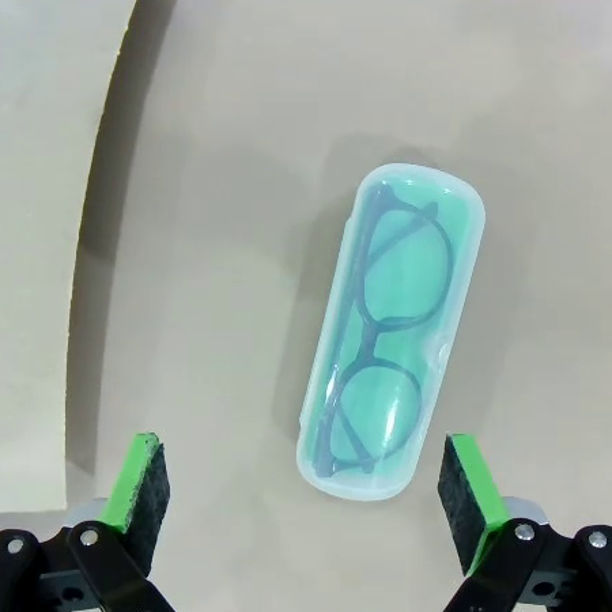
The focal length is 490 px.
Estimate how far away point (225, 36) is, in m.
0.22
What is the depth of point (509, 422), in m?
0.26
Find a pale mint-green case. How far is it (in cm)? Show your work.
Position in the image: (416, 221)
Opposite edges: (343, 497), (430, 168)
Size in pixels = √((430 − 343)² + (497 − 168)²) = 340 px
Physical size ≈ 16.7 cm
Depth = focal length × physical size ÷ size in pixels = 490 × 16.7 ÷ 340 = 24.1 cm
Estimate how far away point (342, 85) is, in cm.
22.3
